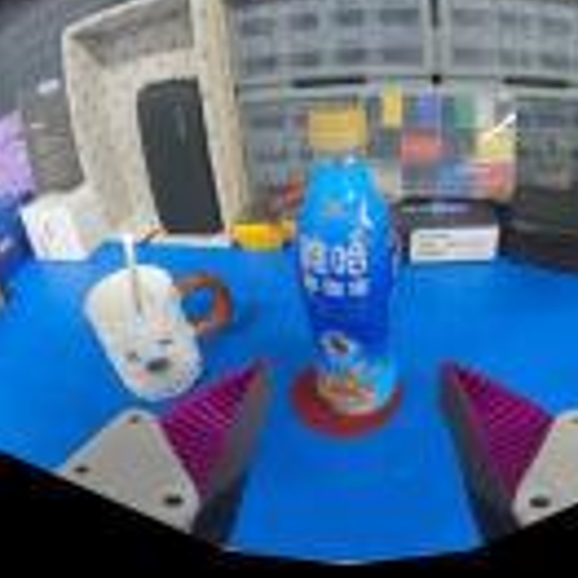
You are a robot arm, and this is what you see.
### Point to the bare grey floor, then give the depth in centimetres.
I don't see a bare grey floor.

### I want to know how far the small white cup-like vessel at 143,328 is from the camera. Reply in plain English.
The depth is 27.3 cm.

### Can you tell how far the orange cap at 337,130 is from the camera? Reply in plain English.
Looks like 17.4 cm.

